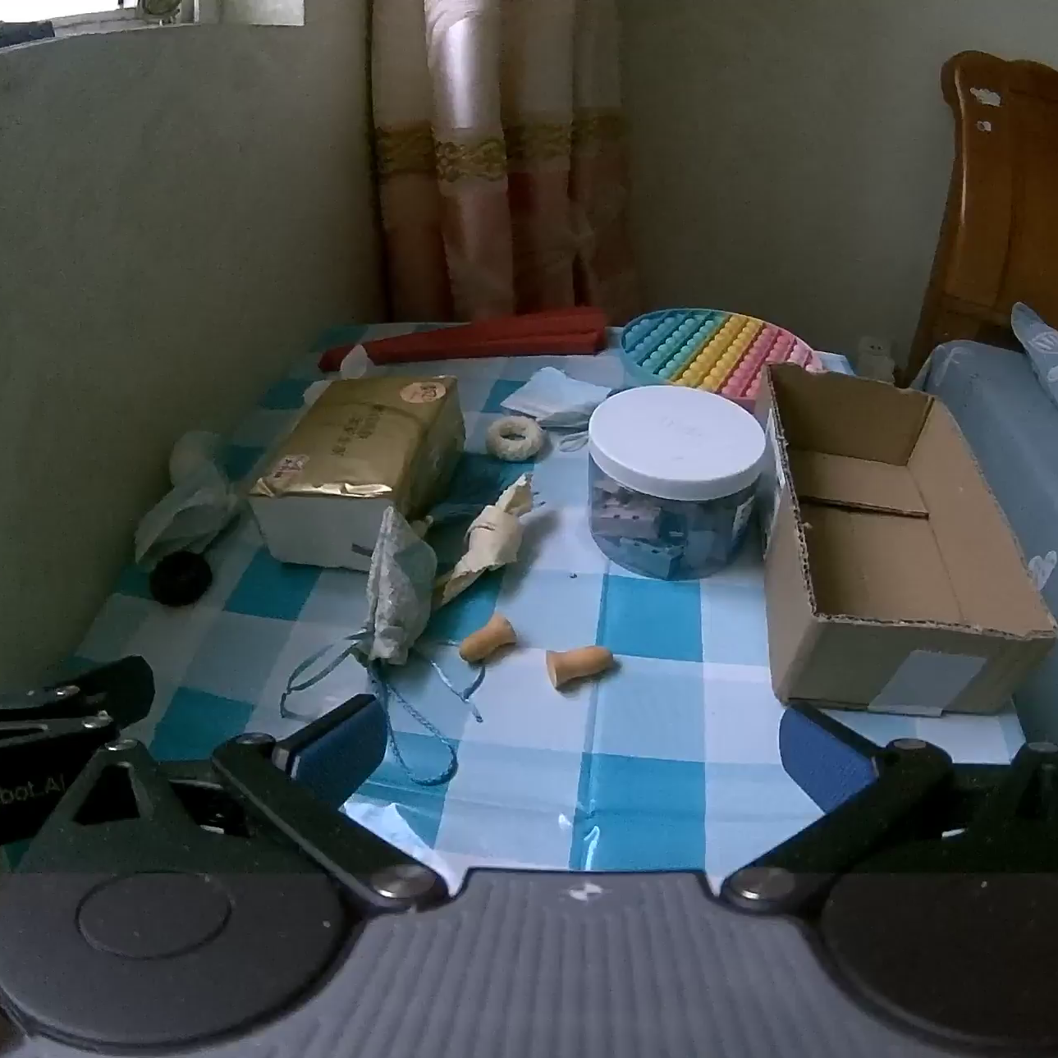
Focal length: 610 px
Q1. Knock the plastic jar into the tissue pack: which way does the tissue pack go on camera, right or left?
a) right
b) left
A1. b

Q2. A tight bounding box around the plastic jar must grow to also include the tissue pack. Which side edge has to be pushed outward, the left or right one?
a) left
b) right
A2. a

